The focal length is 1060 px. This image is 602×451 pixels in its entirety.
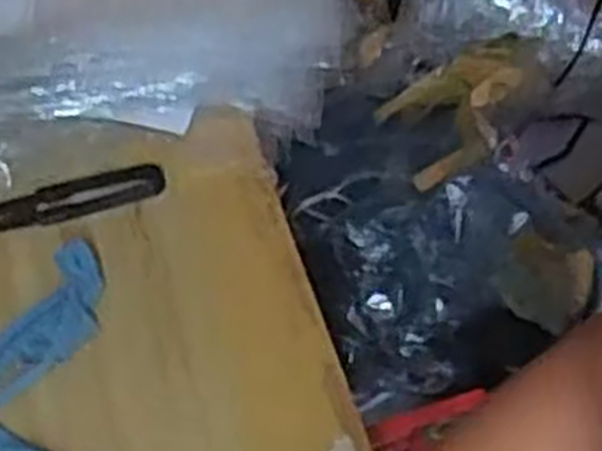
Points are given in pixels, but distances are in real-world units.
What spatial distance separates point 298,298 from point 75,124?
0.158 meters

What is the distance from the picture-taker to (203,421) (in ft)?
1.586

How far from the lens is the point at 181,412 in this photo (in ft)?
1.598

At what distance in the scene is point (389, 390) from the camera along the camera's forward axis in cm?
91.0

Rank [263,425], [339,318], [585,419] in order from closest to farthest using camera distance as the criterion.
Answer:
[585,419] < [263,425] < [339,318]

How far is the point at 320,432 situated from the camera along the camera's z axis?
18.58 inches

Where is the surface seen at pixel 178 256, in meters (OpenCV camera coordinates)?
(-0.062, 0.016, 0.538)

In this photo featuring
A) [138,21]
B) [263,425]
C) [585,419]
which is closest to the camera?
[585,419]

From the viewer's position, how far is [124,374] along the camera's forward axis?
1.652ft

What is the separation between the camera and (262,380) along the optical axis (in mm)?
492

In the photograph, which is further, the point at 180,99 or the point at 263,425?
the point at 180,99

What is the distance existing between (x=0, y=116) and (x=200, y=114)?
0.104m

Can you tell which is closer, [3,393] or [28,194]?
[3,393]

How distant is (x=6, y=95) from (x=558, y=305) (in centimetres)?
44.7

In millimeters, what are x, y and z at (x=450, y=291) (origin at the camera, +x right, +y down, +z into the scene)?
(125, 55, 879)

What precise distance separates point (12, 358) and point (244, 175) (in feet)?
0.493

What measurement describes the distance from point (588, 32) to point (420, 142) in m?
0.194

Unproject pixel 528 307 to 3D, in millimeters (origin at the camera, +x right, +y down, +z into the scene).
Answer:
(175, 63, 810)

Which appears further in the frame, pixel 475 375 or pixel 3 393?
pixel 475 375

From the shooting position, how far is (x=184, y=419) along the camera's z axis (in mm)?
484

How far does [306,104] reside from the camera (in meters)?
0.596

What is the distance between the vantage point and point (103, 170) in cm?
56.1

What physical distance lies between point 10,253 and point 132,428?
0.386 feet
